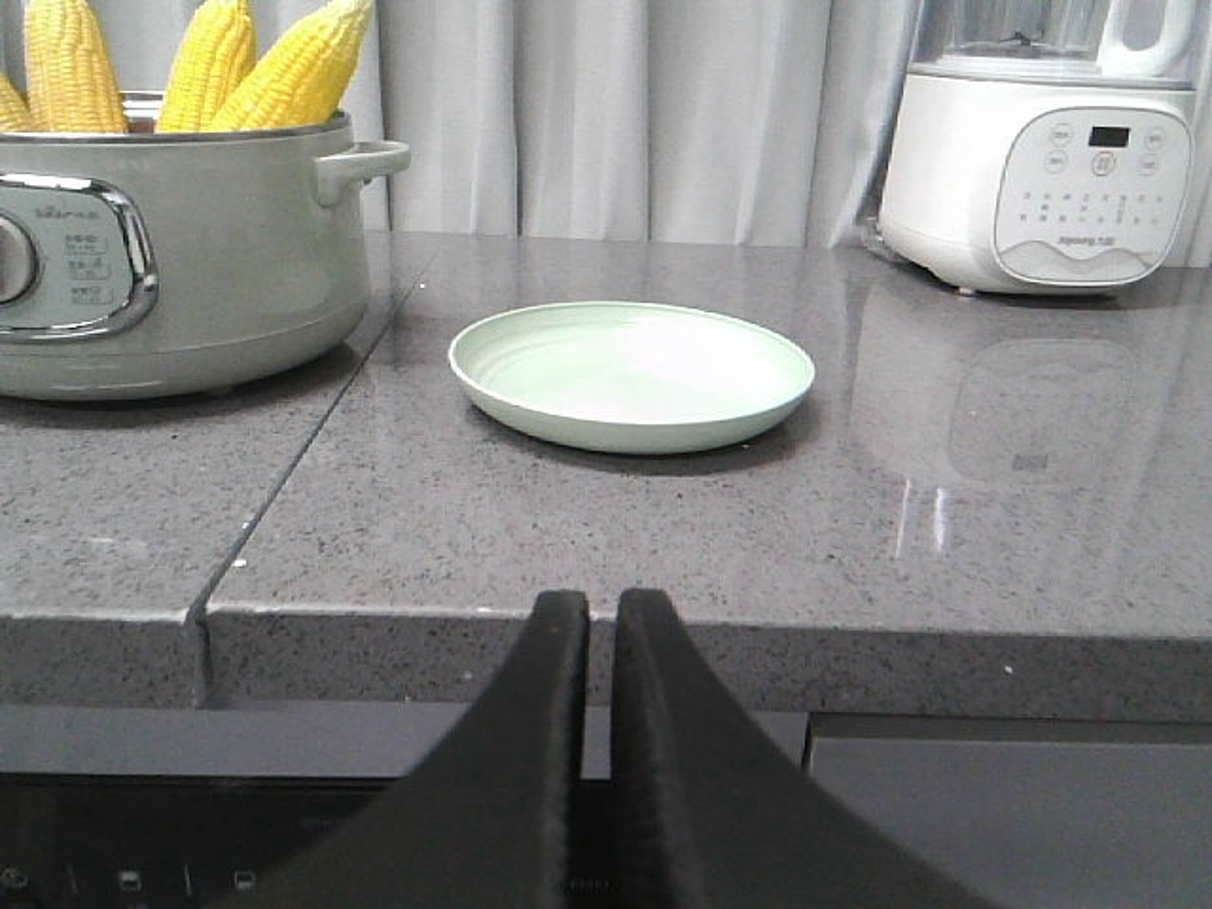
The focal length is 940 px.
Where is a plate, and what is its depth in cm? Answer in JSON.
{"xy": [620, 377], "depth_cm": 54.1}
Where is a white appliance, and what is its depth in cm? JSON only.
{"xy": [1036, 178], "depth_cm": 69.9}
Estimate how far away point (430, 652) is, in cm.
33.7
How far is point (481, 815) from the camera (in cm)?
7.0
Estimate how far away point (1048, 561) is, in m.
0.385
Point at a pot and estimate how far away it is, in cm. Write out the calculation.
Pixel: (182, 264)
Endpoints: (204, 135), (204, 389)
Span in pixels = 389 - 135 = 254 px
Physical span: about 12.1 cm
Distance from the camera = focal length * physical span / span in pixels = 940 * 12.1 / 254 = 44.8 cm
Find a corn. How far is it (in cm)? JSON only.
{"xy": [296, 86], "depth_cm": 49.9}
